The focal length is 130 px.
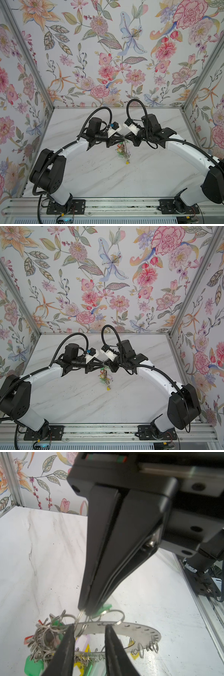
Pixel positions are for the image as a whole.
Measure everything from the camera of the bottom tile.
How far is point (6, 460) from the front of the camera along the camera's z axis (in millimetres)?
463

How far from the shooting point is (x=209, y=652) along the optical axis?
299 millimetres

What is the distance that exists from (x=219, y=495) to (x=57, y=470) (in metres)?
0.647

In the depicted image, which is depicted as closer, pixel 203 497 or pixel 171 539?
pixel 203 497

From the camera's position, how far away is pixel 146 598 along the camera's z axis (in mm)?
351

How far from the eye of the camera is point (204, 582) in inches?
16.49

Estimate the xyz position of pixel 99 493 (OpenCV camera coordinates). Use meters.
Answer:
(-0.008, -0.041, 0.076)

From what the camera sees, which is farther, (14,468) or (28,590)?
(14,468)

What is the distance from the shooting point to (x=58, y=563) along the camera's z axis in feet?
1.196

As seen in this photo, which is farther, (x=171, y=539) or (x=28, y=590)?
(x=28, y=590)

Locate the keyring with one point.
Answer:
(136, 629)

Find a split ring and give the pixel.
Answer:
(81, 617)

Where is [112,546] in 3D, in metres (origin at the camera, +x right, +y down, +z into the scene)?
(0.000, -0.010, 0.076)

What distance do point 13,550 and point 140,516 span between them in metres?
0.441

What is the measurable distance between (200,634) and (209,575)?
0.196 meters

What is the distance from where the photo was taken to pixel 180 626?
32.2 centimetres

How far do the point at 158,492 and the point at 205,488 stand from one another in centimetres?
2.4

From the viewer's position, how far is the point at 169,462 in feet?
0.232

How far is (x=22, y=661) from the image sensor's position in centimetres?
20.3
